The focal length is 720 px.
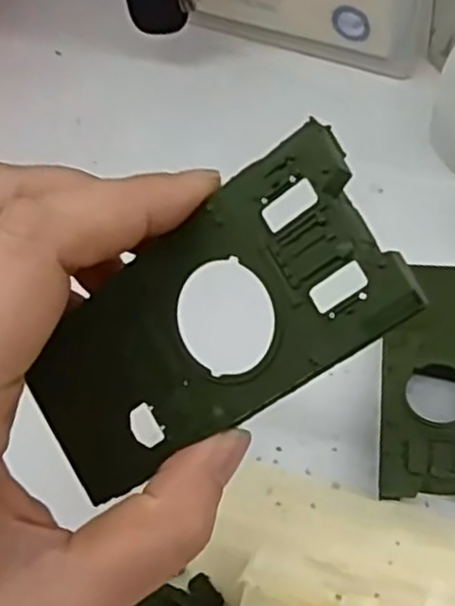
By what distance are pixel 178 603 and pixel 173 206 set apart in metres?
0.162

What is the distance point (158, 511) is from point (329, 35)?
30.3 centimetres

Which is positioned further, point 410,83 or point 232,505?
point 410,83

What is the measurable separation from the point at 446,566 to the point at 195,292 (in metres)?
0.159

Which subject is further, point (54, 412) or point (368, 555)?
point (368, 555)

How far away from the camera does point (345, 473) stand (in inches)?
11.00

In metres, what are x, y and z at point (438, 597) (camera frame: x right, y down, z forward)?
(0.068, 0.095, 0.219)

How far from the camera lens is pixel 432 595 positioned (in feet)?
0.721

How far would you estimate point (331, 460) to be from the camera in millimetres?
283

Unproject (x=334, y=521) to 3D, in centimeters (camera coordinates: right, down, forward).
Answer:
(4.1, 8.5, 27.0)

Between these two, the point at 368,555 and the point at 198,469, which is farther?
the point at 368,555

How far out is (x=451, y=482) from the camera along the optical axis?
0.253m

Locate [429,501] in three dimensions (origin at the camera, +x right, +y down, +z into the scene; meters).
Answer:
(0.079, 0.077, 0.268)

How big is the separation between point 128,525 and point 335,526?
0.134m

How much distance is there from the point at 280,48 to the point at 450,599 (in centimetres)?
31.7

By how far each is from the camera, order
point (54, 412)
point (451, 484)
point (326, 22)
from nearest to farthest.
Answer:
point (54, 412) → point (451, 484) → point (326, 22)

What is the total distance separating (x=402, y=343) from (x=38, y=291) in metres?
0.178

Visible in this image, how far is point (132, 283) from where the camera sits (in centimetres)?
17.9

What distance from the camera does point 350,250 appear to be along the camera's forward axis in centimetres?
14.9

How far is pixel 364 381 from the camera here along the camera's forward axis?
0.988 ft

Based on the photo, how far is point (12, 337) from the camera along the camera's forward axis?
143 millimetres

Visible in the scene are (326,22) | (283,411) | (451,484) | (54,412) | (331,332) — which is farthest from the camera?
(326,22)

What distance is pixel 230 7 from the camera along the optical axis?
40.2cm
